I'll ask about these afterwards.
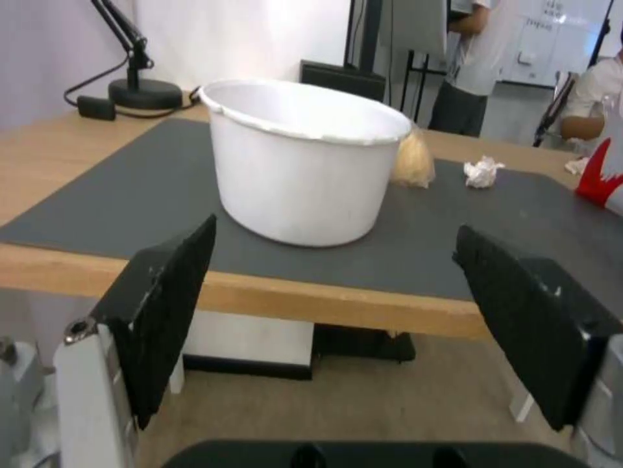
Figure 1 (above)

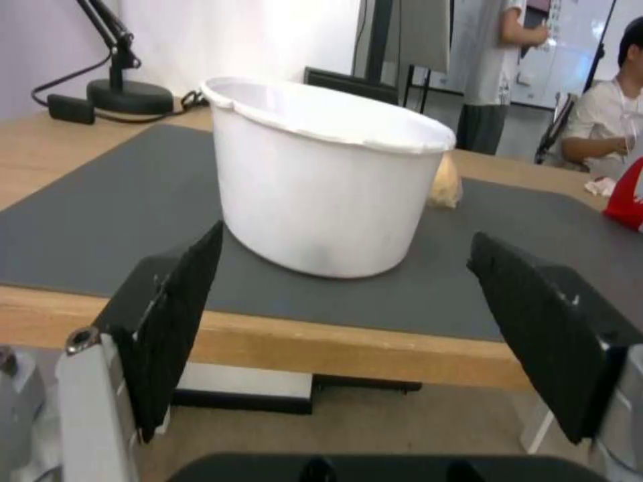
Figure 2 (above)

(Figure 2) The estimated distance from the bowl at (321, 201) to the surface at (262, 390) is 98.5 centimeters.
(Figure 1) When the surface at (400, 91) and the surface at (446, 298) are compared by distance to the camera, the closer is the surface at (446, 298).
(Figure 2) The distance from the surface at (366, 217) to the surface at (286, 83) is 21.5 centimeters.
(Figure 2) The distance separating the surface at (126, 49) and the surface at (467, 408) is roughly 140.9 centimeters.
